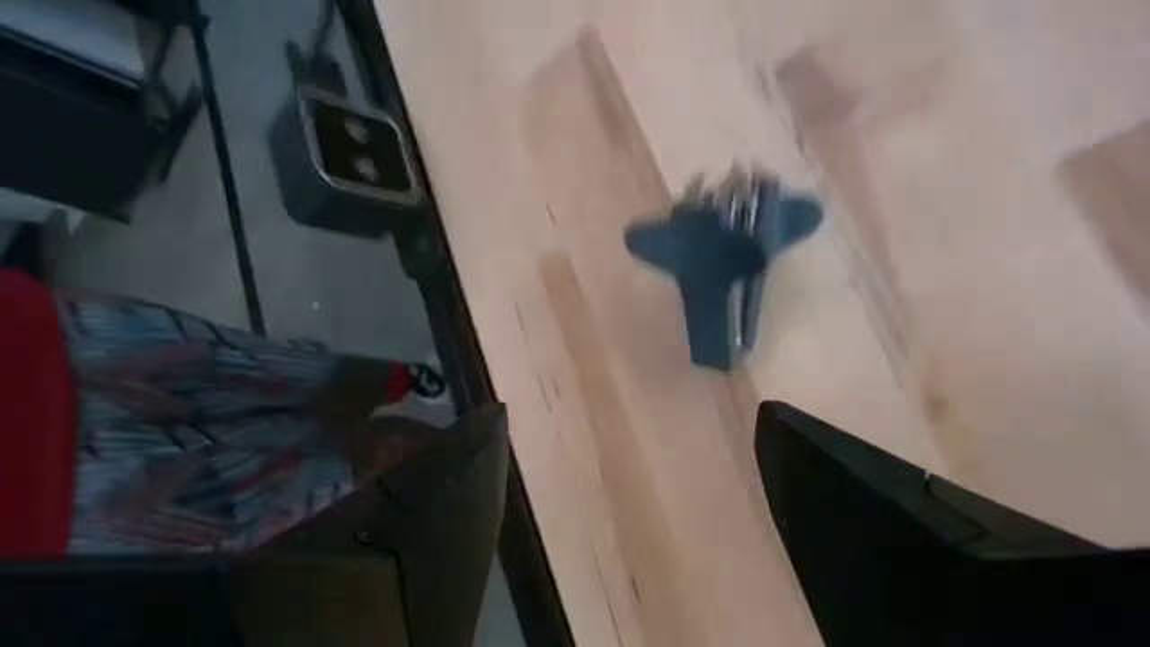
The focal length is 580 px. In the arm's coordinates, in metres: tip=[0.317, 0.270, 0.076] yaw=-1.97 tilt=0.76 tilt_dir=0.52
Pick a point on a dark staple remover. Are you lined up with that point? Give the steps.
Dark staple remover: at (723, 252)
Spot straight below the gripper: (776, 402)
Offset right in the picture ≈ 0.002 m
Offset up in the picture ≈ 0.038 m
Picture right, in the arm's axes = (cos(yaw), sin(yaw)) = (cos(-1.97), sin(-1.97)) = (-0.389, -0.921)
Picture up, in the arm's axes = (-sin(yaw), cos(yaw)) = (0.921, -0.389)
Move = offset right × picture right + offset up × picture up = 0.002 × (-0.389, -0.921) + 0.038 × (0.921, -0.389) = (0.034, -0.017) m
Target = tip + move = (0.317, 0.270) + (0.034, -0.017) = (0.351, 0.253) m
Distance to move = √(0.034² + (-0.017)²) = 0.038 m
Lined up (within 0.02 m)? 0.038 ≥ 0.02, so no
